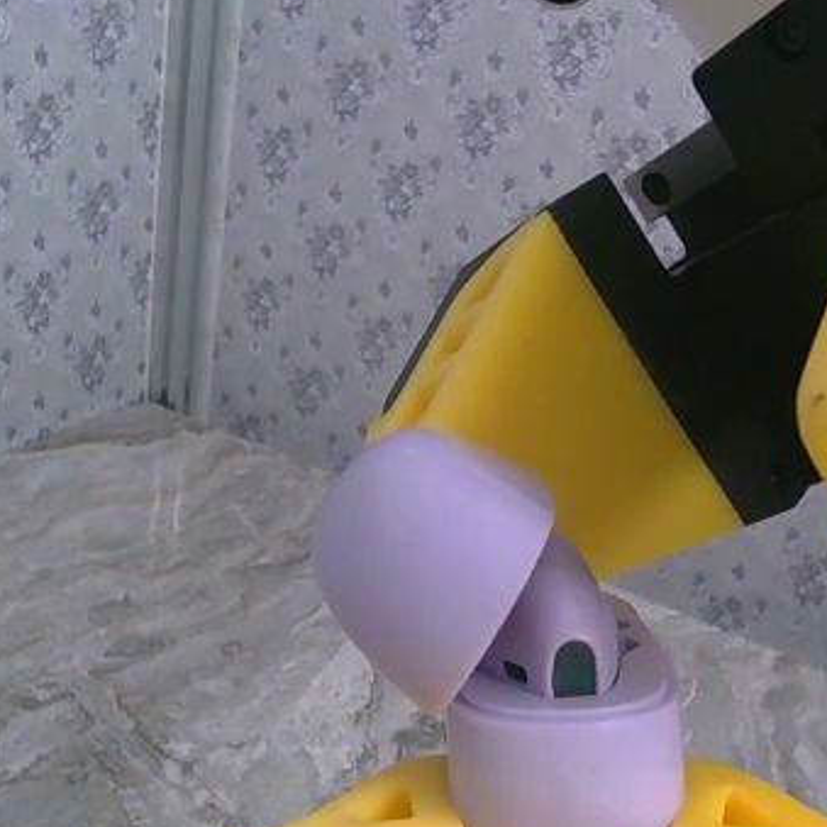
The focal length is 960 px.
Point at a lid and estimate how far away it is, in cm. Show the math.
Pixel: (430, 530)
Opposite edges: (360, 647), (483, 453)
Size in the image = √((483 - 360)² + (647 - 453)²) = 230 px
Real size ≈ 1.9 cm
Depth = focal length × real size / size in the image = 960 × 1.9 / 230 = 7.9 cm
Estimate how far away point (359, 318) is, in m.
0.816
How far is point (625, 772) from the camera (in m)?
0.074
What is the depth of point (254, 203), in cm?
81.4
